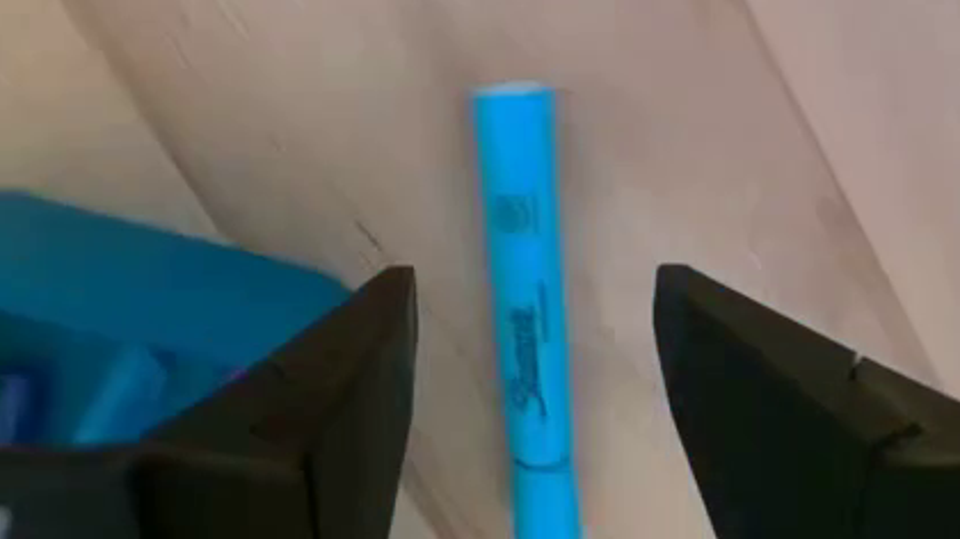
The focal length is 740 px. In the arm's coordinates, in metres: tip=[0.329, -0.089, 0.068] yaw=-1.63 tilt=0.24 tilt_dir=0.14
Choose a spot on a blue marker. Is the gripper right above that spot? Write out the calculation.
Blue marker: pixel (510, 103)
Spot straight below the gripper: (533, 230)
Gap right in the picture ≈ -0.005 m
Gap up in the picture ≈ 0.029 m
Picture right, in the arm's axes = (cos(yaw), sin(yaw)) = (cos(-1.63), sin(-1.63)) = (-0.059, -0.998)
Picture up, in the arm's axes = (-sin(yaw), cos(yaw)) = (0.998, -0.059)
Move = gap right × picture right + gap up × picture up = -0.005 × (-0.059, -0.998) + 0.029 × (0.998, -0.059) = (0.029, 0.003) m
New position = tip + move = (0.329, -0.089) + (0.029, 0.003) = (0.358, -0.086) m
Length of the move = √(0.029² + 0.003²) = 0.029 m
Lined up (within 0.02 m)? 0.029 ≥ 0.02, so no
